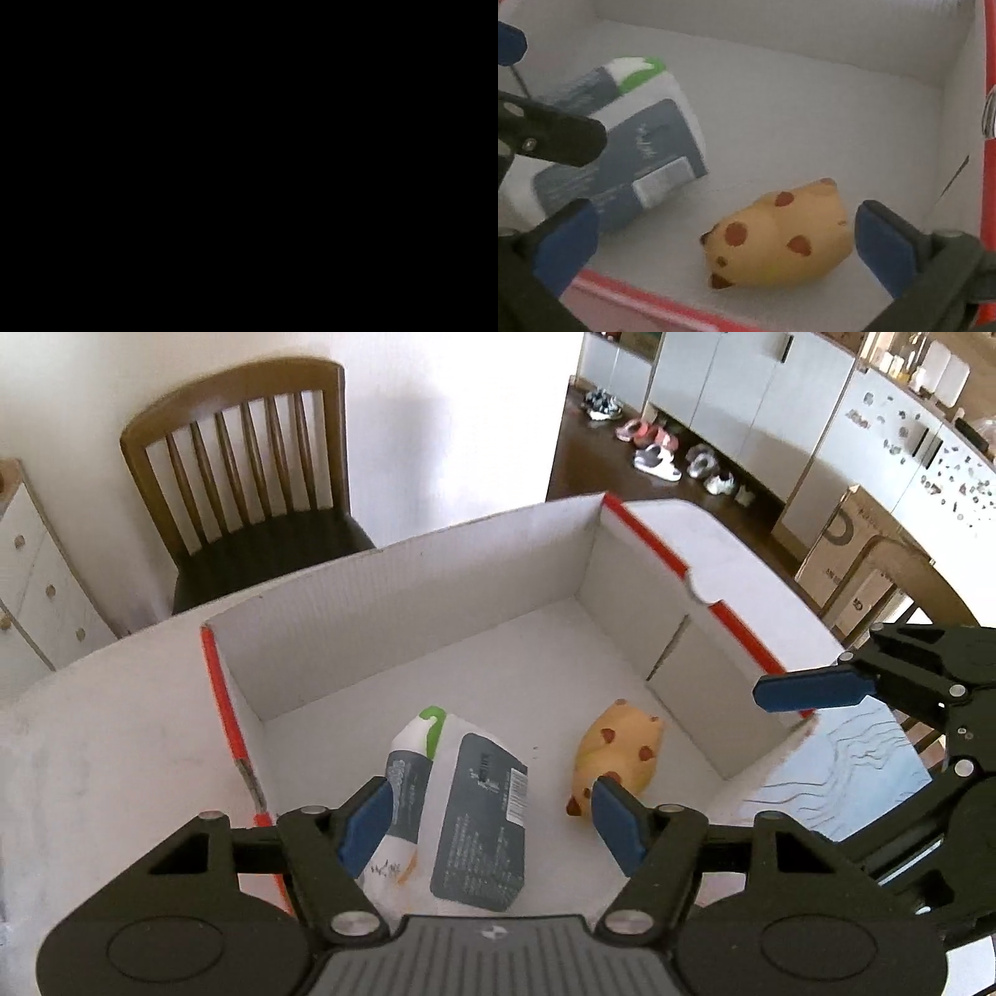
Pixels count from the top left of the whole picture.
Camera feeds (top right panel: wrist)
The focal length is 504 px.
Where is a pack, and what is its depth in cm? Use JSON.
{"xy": [638, 150], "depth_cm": 26.6}
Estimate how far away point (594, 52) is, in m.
0.378
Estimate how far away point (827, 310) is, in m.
0.251
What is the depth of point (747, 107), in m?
0.337
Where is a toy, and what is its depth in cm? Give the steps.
Location: (778, 237)
Edges: (764, 194), (789, 287)
Size in pixels = √((789 - 764)² + (287 - 194)²) = 96 px
Real size ≈ 4.8 cm
Depth = focal length · real size / size in pixels = 504 · 4.8 / 96 = 25.2 cm
